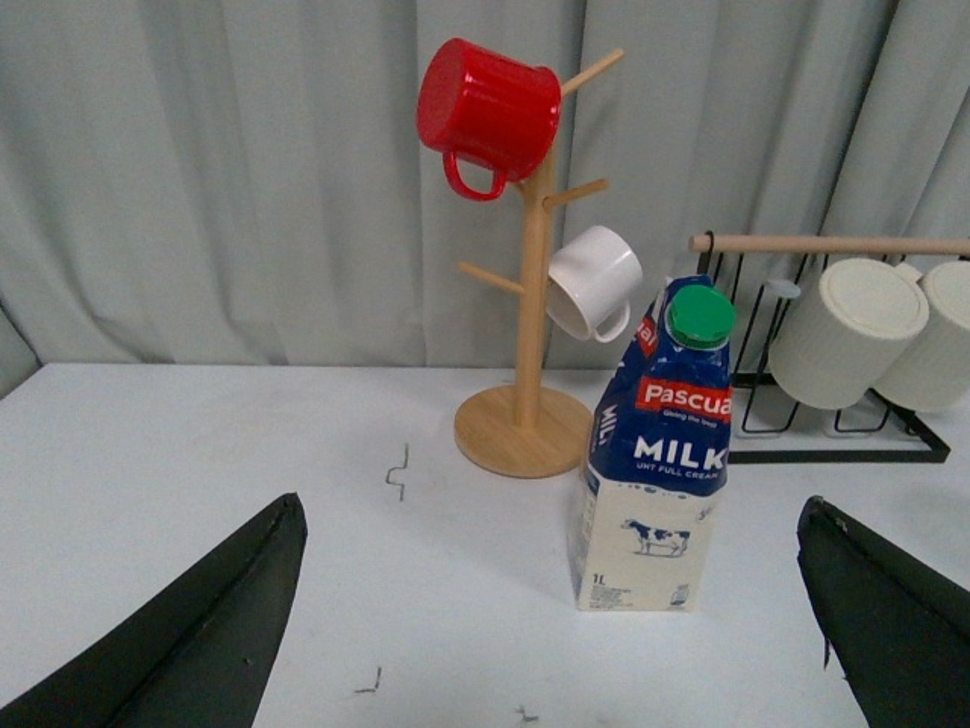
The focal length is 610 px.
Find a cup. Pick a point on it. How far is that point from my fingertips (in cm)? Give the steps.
Where the fingertips would meet: at (538, 500), depth ≈ 10.2 cm
Cup: at (843, 334), depth ≈ 42.4 cm
Ahead = object depth − fingertip depth = 42.4 − 10.2 = 32.2 cm
Right of the fingertips ≈ 24.4 cm
Down from the fingertips ≈ -4.9 cm
Total distance = √(ahead² + right² + down²) = √(32.2² + 24.4² + (-4.9)²) = 40.7 cm
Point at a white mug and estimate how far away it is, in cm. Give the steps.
Position in the image: (594, 273)
Opposite edges: (575, 338), (609, 229)
Size in the image = √((609 − 575)² + (338 − 229)²) = 114 px
True size ≈ 9.1 cm
Depth = focal length × true size ÷ size in the image = 610 × 9.1 ÷ 114 = 48.7 cm
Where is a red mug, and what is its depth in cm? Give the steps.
Position in the image: (490, 106)
Opposite edges: (460, 193), (505, 58)
Size in the image = √((505 − 460)² + (193 − 58)²) = 142 px
True size ≈ 8.3 cm
Depth = focal length × true size ÷ size in the image = 610 × 8.3 ÷ 142 = 35.7 cm
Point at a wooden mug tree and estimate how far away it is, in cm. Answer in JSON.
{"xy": [520, 431], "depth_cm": 52.6}
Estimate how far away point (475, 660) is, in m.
0.356
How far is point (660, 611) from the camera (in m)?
0.385
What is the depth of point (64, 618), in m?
0.376
